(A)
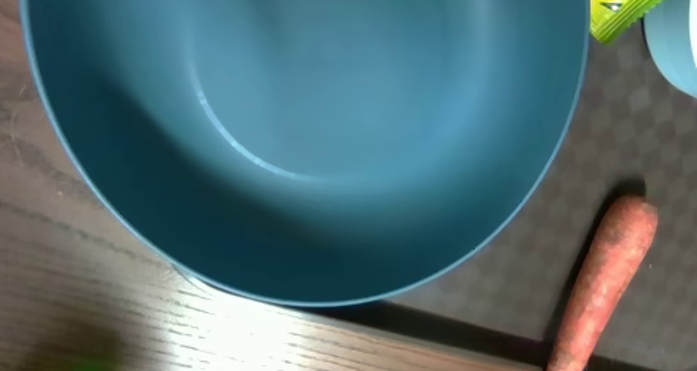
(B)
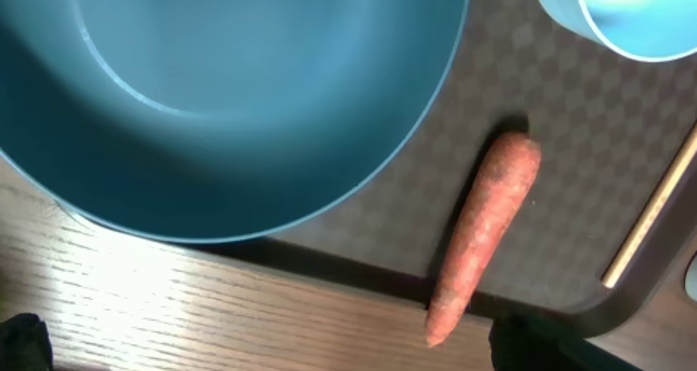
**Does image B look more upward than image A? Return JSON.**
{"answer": "no"}

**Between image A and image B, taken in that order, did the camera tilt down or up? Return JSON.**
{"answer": "down"}

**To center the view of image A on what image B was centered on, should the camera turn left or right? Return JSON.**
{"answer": "right"}

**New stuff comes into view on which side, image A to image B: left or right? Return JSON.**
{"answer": "right"}

